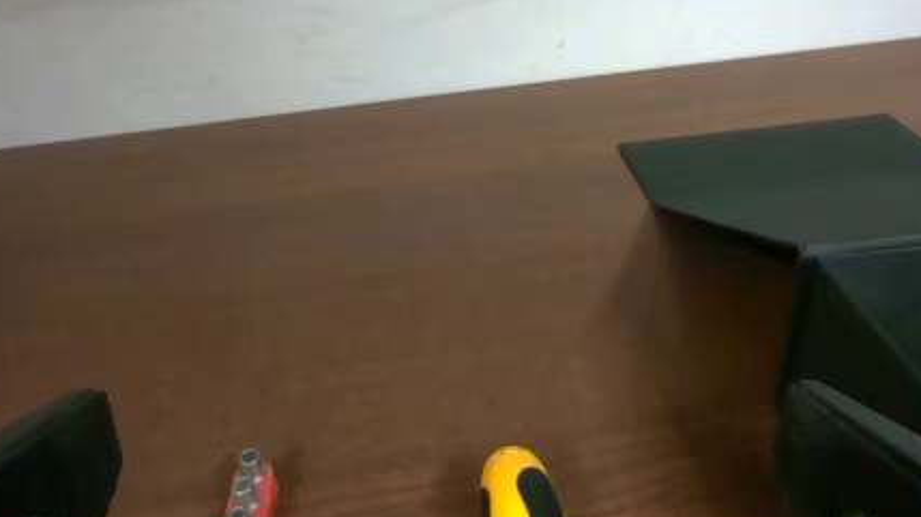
What's the tool-frame vertical offset between the gripper's line and the screwdriver at (514, 481)? Round it. Answer: Down 13 centimetres
How far should the hand move laterally to line up with the screwdriver at (514, 481)? Round it. Answer: Right 2 centimetres
After going 20 centimetres forward, am I still short of the screwdriver at (514, 481)? Answer yes or no. Answer: No
